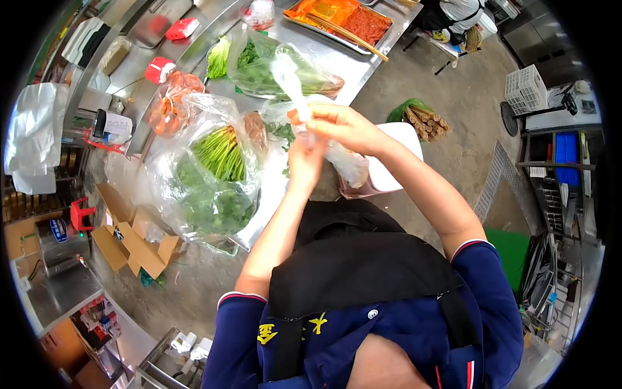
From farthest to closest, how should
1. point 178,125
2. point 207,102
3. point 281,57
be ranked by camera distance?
point 178,125 > point 207,102 > point 281,57

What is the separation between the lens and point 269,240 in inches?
13.04

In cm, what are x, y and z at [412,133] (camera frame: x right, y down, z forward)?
(50.6, -29.4, 82.1)

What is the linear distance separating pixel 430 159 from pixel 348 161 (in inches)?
59.78

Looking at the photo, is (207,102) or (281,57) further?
(207,102)

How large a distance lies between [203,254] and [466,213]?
1.63m

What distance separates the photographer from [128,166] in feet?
1.96

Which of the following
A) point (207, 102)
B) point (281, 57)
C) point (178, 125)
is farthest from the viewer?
point (178, 125)

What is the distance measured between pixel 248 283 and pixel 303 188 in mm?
187

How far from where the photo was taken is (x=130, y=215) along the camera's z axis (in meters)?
1.10

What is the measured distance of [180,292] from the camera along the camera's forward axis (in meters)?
1.47

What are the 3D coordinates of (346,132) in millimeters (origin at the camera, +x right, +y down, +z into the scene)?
(52, -81, 244)

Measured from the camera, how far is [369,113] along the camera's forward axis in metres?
1.32

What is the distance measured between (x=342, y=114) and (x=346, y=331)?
0.25m

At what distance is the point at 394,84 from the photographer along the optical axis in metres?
1.34

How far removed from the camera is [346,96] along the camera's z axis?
2.031ft

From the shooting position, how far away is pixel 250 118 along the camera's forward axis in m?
0.54

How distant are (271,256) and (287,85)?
10.53 inches

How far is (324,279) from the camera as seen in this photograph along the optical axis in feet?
0.70

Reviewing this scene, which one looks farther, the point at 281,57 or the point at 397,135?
the point at 397,135

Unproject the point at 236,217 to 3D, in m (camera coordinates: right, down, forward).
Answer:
(-0.192, 0.061, 0.528)

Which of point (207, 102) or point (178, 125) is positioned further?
point (178, 125)

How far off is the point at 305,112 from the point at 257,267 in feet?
0.85
